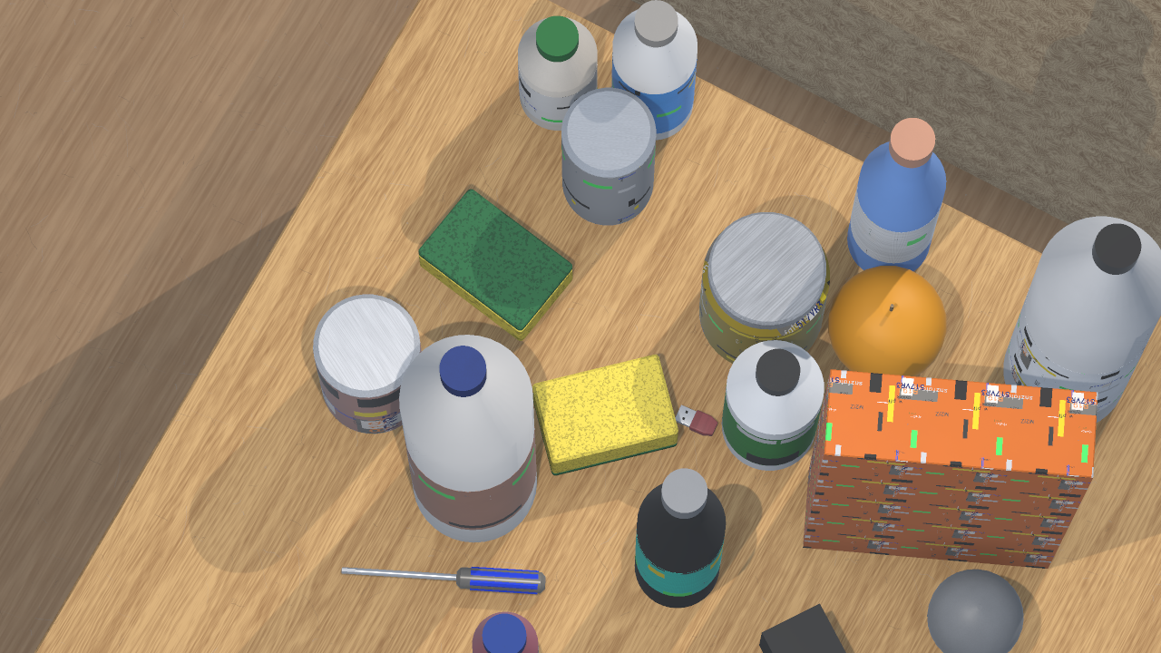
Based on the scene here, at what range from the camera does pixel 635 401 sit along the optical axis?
2955 mm

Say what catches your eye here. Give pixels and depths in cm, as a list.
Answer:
- box (948,468): 270.8 cm
- bottle (658,63): 291.6 cm

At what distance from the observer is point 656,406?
116.28 inches

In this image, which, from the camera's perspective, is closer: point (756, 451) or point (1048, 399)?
point (1048, 399)

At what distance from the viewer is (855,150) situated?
397.1 centimetres

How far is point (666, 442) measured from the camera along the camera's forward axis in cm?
296.6

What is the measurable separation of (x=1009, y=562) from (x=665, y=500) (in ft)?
1.087

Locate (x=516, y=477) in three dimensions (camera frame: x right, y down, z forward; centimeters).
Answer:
(-4.3, 10.2, 283.7)

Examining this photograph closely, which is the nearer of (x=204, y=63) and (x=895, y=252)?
(x=895, y=252)

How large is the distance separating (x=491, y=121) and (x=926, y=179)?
36.2cm

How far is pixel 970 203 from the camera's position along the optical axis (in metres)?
3.957

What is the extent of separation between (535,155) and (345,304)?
223mm

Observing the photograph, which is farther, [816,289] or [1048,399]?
[816,289]

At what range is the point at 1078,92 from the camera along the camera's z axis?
3.631 metres

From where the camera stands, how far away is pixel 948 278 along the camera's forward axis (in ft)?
9.909

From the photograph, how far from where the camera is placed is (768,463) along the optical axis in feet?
9.718

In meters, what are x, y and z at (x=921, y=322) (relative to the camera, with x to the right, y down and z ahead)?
(0.239, -0.003, 2.937)

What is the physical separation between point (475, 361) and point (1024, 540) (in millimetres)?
442
